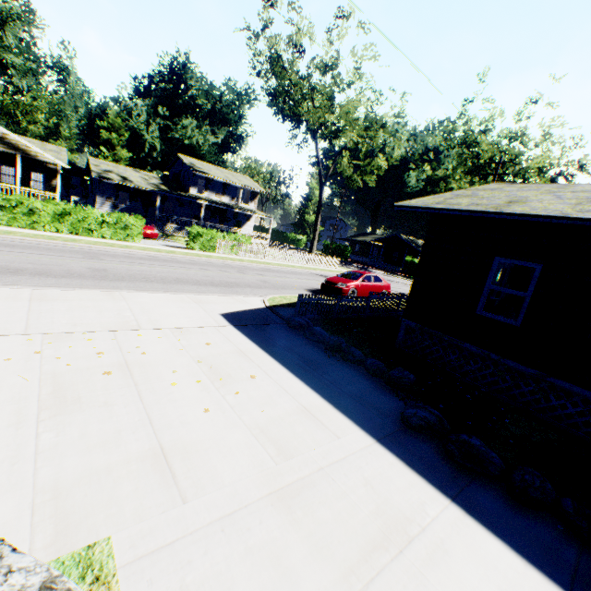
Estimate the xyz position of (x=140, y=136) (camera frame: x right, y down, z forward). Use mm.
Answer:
(-25828, -26599, 49344)

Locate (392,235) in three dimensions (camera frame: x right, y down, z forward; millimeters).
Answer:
(18019, -11017, 54656)

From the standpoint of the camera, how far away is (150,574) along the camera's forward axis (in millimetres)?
2539

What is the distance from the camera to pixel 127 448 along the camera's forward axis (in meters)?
3.77

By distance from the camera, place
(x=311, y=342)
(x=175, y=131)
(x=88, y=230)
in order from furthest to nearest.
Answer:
(x=175, y=131)
(x=88, y=230)
(x=311, y=342)

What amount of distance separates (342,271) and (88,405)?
97.9 feet

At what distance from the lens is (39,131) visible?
215 ft

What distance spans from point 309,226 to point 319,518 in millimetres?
69500

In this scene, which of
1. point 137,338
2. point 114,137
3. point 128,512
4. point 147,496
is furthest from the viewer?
point 114,137

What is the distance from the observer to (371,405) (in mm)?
6051

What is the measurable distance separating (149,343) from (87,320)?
1.79m

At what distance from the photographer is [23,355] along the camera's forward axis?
526 cm

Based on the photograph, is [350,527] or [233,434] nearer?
[350,527]

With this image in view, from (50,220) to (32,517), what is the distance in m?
20.4

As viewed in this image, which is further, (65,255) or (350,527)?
(65,255)

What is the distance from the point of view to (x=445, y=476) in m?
4.47

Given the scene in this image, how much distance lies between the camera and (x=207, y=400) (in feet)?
16.7

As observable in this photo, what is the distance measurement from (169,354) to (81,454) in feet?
9.62

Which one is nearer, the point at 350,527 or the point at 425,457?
the point at 350,527

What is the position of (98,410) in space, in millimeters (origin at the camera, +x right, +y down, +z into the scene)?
(-2877, 1678, 4312)

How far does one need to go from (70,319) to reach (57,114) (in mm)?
91254

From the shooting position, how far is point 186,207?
3897cm

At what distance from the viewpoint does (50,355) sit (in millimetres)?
5402
